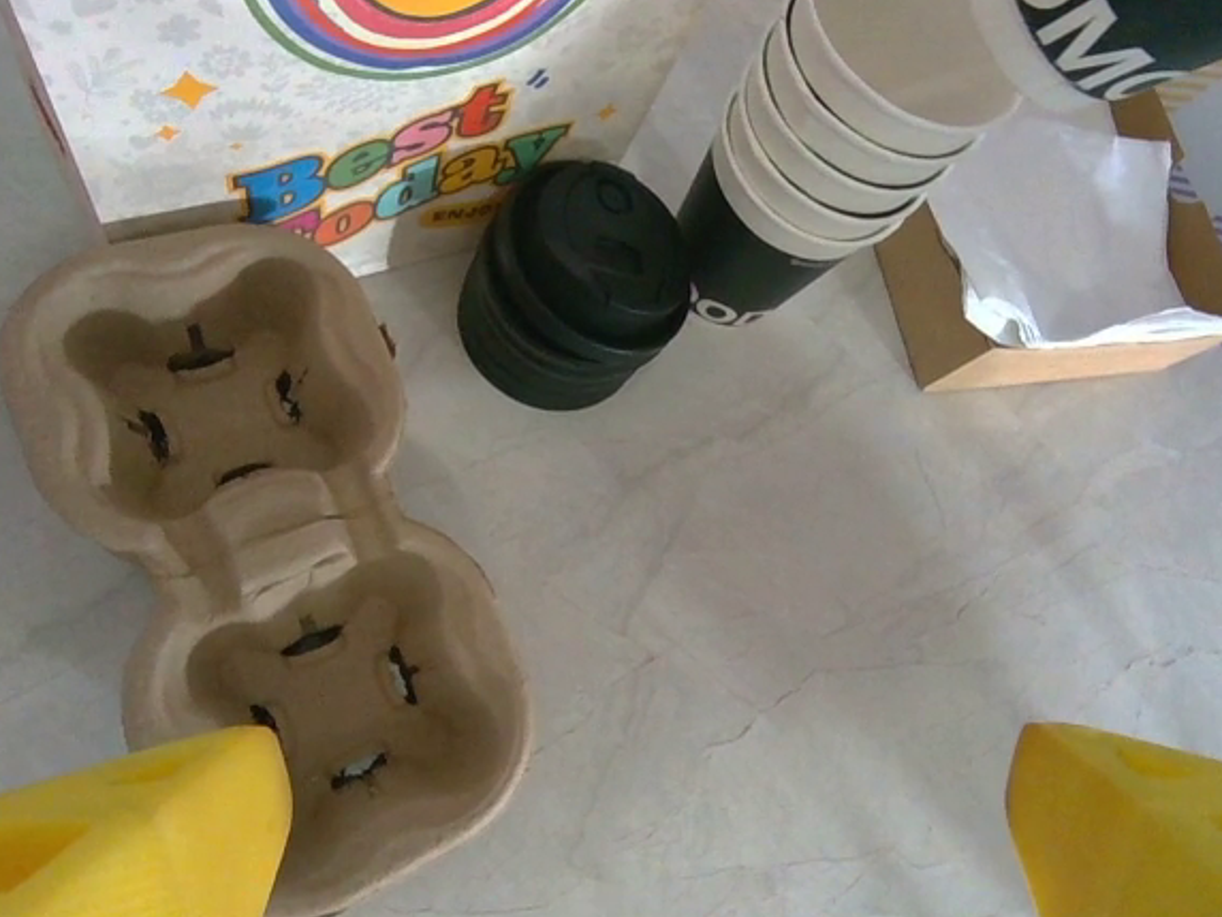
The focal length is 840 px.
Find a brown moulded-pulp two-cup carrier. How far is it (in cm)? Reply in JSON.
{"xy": [204, 381], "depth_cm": 30.3}
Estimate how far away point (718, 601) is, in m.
0.389
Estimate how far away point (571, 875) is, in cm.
33.2
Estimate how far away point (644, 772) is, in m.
0.354
